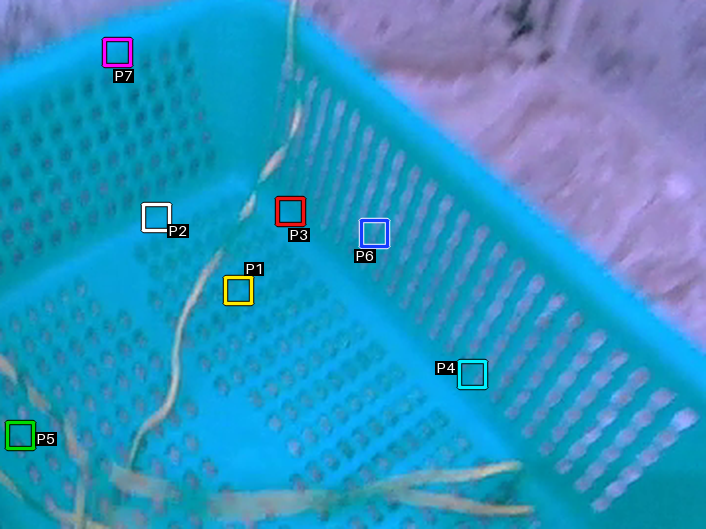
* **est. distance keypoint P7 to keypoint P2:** 0.098 m
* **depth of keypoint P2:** 0.427 m
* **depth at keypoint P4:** 0.365 m
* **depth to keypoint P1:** 0.404 m
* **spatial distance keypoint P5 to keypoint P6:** 0.190 m
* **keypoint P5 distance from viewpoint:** 0.349 m
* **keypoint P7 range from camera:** 0.365 m
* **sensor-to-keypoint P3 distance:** 0.432 m
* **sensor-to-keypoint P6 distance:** 0.385 m
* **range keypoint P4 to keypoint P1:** 0.128 m
